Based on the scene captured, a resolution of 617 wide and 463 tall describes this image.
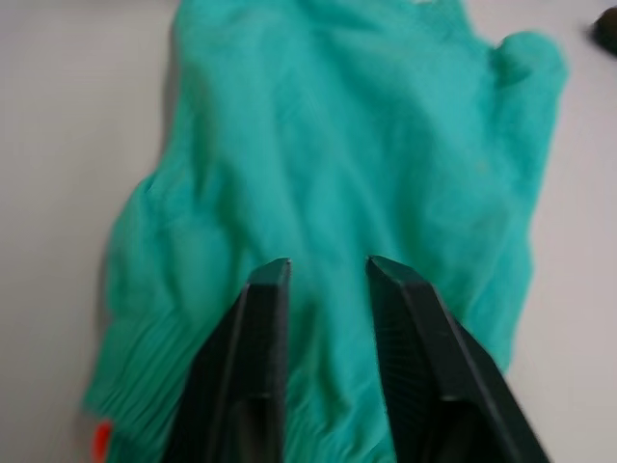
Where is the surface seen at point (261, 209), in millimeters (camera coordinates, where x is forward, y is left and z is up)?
(132, 16, 7)

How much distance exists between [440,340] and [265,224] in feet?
0.256

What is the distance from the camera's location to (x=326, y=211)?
0.463 feet

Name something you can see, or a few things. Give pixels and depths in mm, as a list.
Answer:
- gathered waistband [146, 358]: 106 mm

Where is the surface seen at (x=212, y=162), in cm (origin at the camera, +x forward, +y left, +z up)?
(13.9, 3.5, 2.4)

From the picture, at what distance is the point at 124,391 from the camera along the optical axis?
10.5 centimetres

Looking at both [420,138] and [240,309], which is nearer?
[240,309]

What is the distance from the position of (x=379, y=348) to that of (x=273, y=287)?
0.030m

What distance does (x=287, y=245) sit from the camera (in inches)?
5.03

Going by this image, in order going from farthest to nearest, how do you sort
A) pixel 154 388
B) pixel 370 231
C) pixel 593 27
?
pixel 593 27, pixel 370 231, pixel 154 388

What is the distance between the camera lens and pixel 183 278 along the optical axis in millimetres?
120

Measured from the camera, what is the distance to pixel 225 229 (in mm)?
129

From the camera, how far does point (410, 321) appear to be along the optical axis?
6.7cm

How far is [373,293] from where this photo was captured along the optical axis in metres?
0.092

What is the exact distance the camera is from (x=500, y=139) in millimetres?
193

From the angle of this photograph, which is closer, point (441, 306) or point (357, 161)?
point (441, 306)

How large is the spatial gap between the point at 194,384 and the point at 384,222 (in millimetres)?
100

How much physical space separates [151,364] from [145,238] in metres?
0.043
